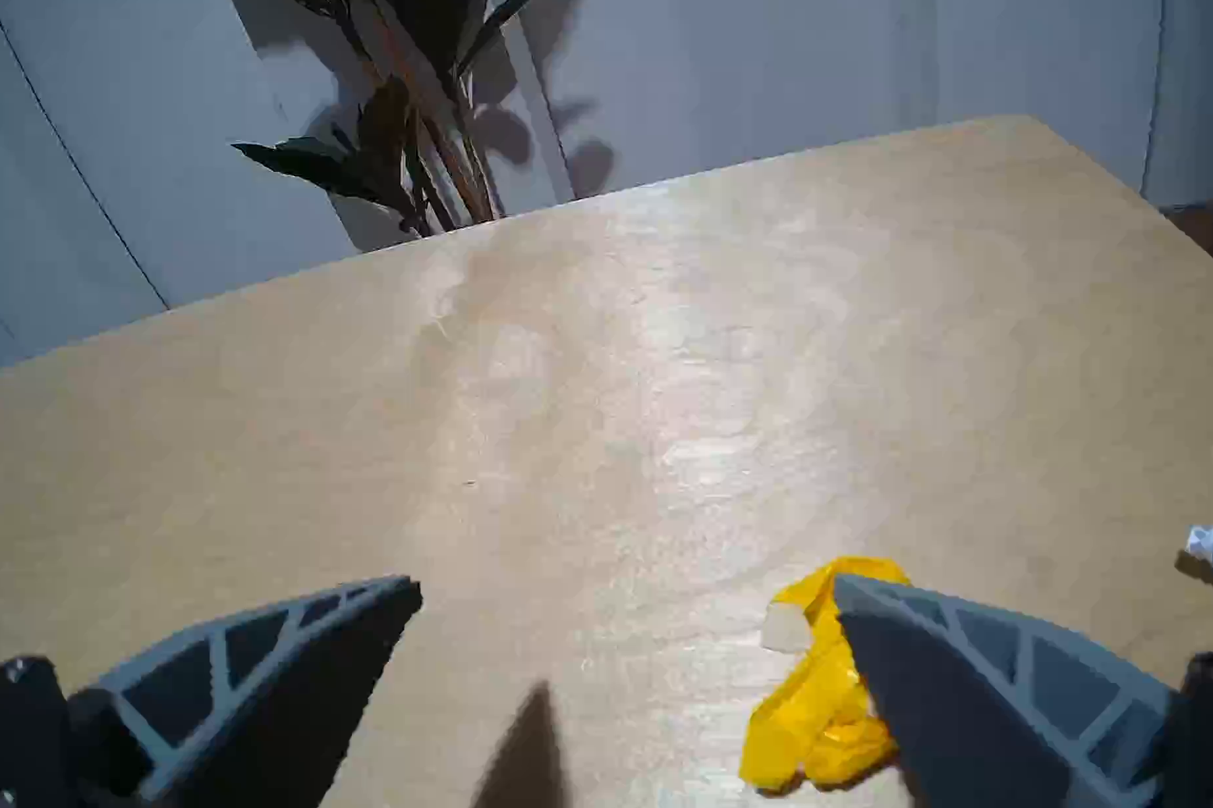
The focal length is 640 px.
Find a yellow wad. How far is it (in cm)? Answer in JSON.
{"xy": [818, 706], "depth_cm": 11.6}
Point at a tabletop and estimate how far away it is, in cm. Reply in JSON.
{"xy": [626, 395], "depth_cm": 23.4}
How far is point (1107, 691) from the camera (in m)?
0.065
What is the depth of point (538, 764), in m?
0.141
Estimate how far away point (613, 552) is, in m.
0.182
